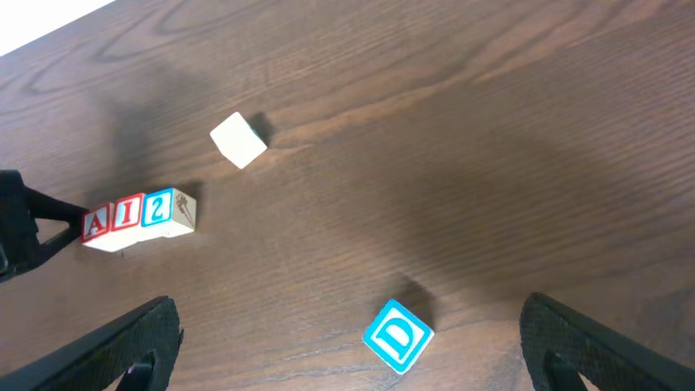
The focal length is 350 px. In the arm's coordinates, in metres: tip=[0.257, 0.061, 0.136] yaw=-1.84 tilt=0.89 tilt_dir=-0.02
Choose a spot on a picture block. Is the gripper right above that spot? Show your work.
Picture block: pixel (167, 204)
Where the gripper would land: (405, 338)
Offset right in the picture ~ -0.181 m
Offset up in the picture ~ 0.099 m
Picture right, in the arm's axes = (cos(yaw), sin(yaw)) = (cos(-1.84), sin(-1.84)) = (-0.266, -0.964)
Picture up, in the arm's axes = (-sin(yaw), cos(yaw)) = (0.964, -0.266)
Move = offset right * picture right + offset up * picture up = -0.181 * (-0.266, -0.964) + 0.099 * (0.964, -0.266) = (0.144, 0.148) m
New position = tip + move = (0.257, 0.061) + (0.144, 0.148) = (0.401, 0.209) m
Length of the move = sqrt(0.144**2 + 0.148**2) = 0.206 m
Lined up (within 0.02 m)? 0.206 >= 0.02, so no
